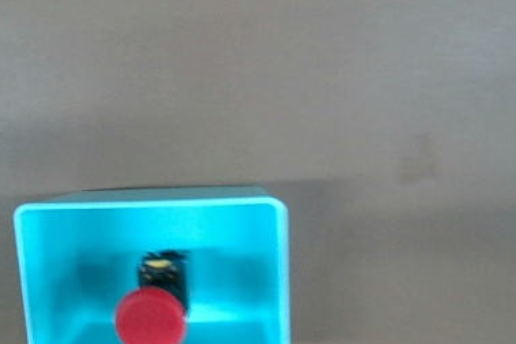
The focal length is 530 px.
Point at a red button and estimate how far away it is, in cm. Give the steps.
Pixel: (150, 316)
Edge pixels: (115, 322), (184, 322)
Span in pixels = 184 - 115 = 69 px
Actual span ~ 3.6 cm
Depth = focal length * actual span / span in pixels = 530 * 3.6 / 69 = 27.7 cm
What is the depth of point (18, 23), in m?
0.335
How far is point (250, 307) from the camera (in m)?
0.351
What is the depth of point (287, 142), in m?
0.332
